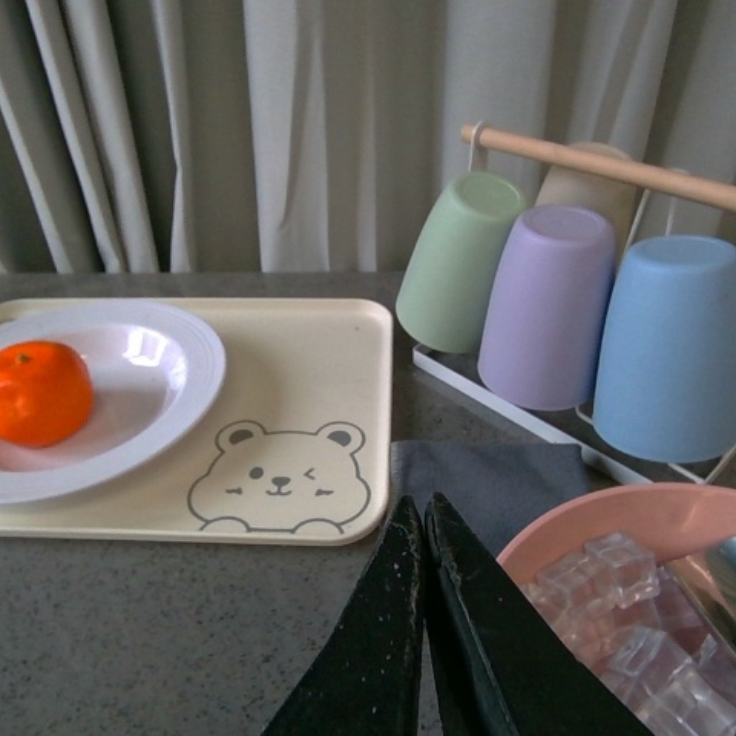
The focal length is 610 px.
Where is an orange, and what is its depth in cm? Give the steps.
Location: (29, 394)
Opposite edges: (15, 346), (48, 445)
Size in the image = √((48 − 15)² + (445 − 346)²) = 104 px
True size ≈ 7.0 cm
Distance = focal length × true size ÷ size in the image = 610 × 7.0 ÷ 104 = 41.1 cm
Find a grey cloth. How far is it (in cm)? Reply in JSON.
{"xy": [500, 486], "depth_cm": 36.8}
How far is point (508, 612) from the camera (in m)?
0.072
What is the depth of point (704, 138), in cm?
53.6
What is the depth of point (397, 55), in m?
0.520
